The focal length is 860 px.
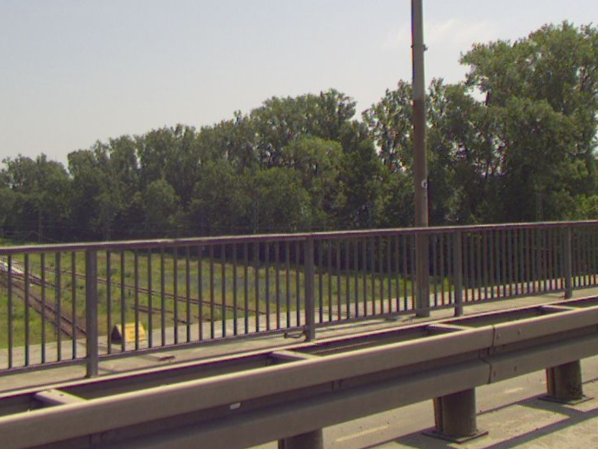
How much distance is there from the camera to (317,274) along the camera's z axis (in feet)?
27.2

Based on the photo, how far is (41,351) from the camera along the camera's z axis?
2165 inches

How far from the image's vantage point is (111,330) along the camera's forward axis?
7100 cm

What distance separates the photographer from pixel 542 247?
1136cm

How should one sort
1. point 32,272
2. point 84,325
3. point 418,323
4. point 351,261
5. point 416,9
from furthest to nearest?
point 84,325 → point 416,9 → point 418,323 → point 351,261 → point 32,272

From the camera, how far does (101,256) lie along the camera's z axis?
6466 millimetres

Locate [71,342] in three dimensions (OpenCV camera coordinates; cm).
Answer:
(-1544, 773, 5723)

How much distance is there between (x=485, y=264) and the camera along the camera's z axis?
10.5 metres

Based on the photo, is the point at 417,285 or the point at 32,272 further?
the point at 417,285

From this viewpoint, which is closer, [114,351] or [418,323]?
[418,323]

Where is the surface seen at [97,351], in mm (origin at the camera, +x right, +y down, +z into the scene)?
(-14602, 8833, 61369)

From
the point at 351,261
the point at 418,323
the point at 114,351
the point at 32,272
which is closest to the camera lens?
the point at 32,272

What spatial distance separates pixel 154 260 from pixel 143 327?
62.7 meters

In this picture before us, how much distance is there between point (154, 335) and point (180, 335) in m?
2.09

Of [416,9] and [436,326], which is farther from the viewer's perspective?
[416,9]

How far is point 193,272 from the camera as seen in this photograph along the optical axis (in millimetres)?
7190

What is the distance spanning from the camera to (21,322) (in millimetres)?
69523

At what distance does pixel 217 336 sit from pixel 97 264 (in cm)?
6222

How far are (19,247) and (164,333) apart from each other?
65.3 m

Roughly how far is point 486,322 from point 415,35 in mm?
3149

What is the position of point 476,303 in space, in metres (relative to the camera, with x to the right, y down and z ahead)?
(2.12, 0.93, 11.06)

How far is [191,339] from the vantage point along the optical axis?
66.0m

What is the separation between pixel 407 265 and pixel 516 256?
2130 mm
